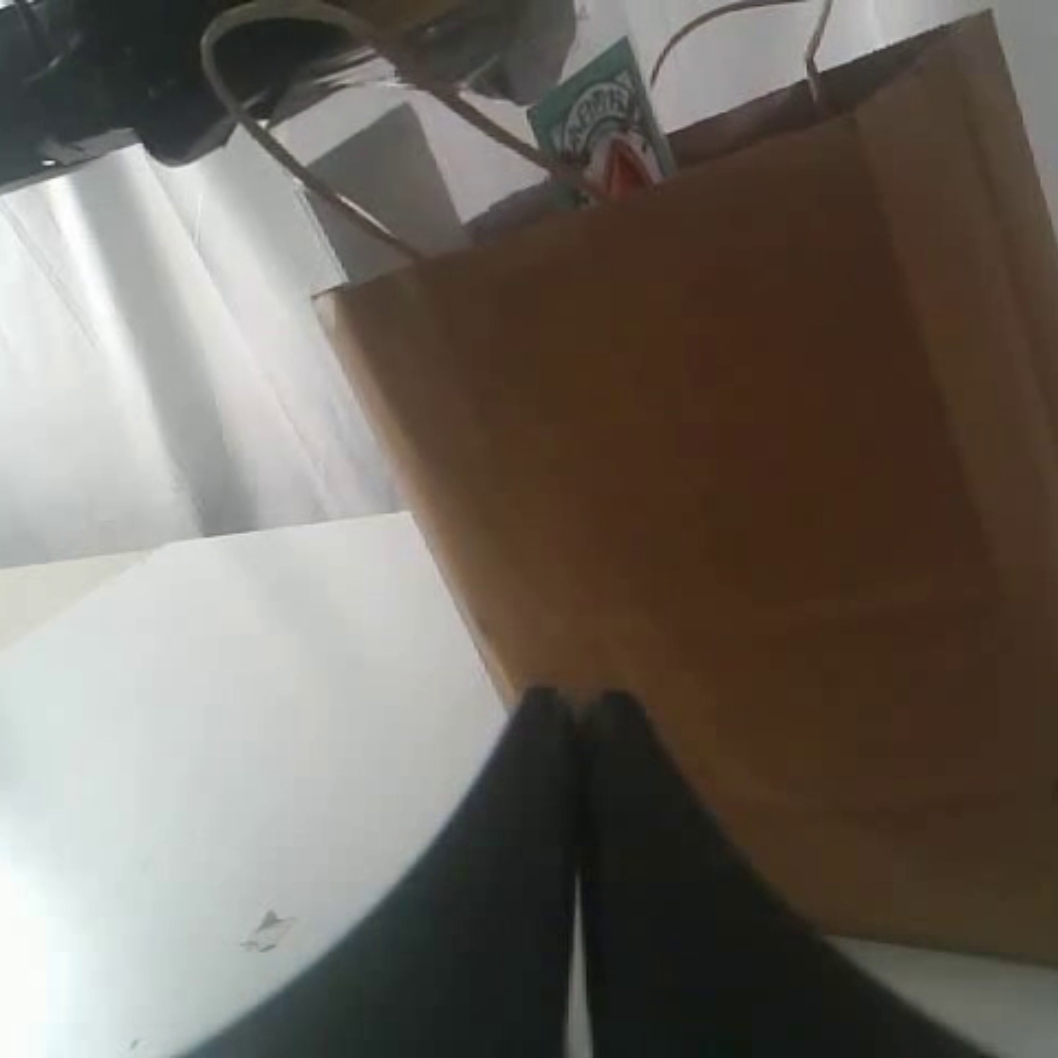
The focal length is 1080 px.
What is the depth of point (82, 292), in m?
1.47
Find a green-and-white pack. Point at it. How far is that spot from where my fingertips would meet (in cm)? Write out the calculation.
Where the fingertips would meet: at (568, 771), depth ~ 12.0 cm
Green-and-white pack: at (598, 117), depth ~ 30.4 cm
Forward = object depth - fingertip depth = 30.4 - 12.0 = 18.4 cm
Right of the fingertips ~ 0.8 cm
Down from the fingertips ~ -13.4 cm
Straight-line distance = sqrt(forward**2 + right**2 + down**2) = sqrt(18.4**2 + 0.8**2 + (-13.4)**2) = 22.8 cm
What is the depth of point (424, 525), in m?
0.37
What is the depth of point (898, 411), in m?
0.28
